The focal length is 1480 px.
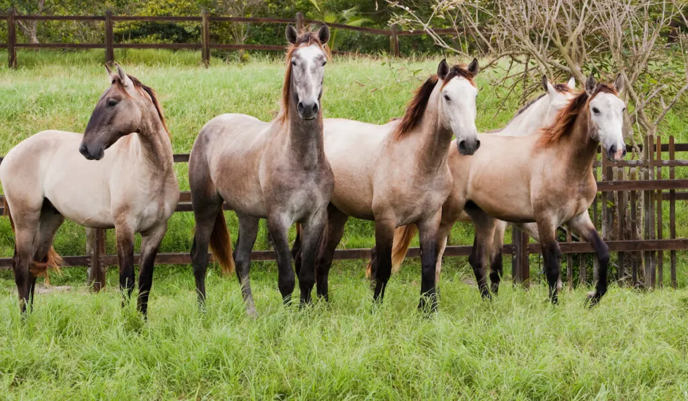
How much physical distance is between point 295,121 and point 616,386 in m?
3.45

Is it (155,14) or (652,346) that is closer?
(652,346)

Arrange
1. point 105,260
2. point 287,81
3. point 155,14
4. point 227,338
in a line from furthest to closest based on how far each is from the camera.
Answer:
point 155,14, point 105,260, point 287,81, point 227,338

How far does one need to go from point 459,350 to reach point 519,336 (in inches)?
26.5

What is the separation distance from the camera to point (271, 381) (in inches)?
329

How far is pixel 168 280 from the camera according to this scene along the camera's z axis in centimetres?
1773

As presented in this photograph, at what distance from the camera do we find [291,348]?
30.0 ft

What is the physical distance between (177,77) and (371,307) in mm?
20069

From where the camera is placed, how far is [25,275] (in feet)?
40.2

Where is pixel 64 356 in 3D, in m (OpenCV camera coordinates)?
(-1.76, 0.98, 9.32)

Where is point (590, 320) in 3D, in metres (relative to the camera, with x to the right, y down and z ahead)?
(1.80, 0.88, 10.77)

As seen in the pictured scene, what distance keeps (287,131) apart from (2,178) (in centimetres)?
290

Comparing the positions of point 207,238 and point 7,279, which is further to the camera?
point 7,279

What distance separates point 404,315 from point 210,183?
2.73m

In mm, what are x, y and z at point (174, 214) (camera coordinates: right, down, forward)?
(-2262, 188, 19734)

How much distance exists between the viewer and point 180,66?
35.9 metres

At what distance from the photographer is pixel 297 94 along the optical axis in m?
10.2

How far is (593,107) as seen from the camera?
11898 millimetres

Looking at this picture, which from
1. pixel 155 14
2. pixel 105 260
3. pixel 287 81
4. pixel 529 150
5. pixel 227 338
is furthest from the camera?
pixel 155 14

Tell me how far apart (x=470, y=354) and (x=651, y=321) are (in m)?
2.26

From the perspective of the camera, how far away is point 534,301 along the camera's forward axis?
12.0 meters

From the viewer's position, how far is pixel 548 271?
40.8 feet

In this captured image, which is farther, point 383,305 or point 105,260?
point 105,260
